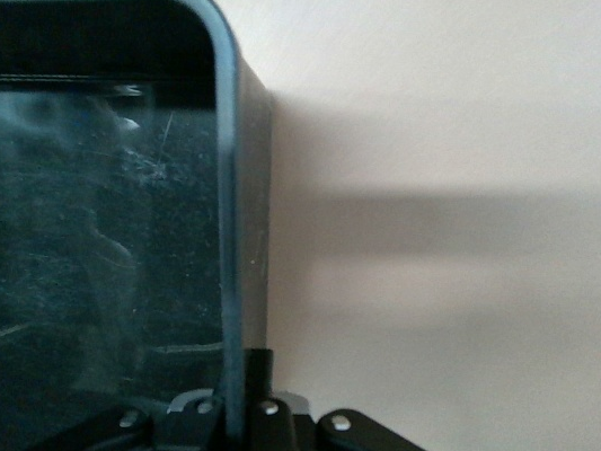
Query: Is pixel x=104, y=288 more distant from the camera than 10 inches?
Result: No.
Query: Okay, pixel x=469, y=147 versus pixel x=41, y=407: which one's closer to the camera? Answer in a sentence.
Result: I'd say pixel x=469, y=147.
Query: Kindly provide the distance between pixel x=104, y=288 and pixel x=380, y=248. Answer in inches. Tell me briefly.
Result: About 5.4 inches apart.
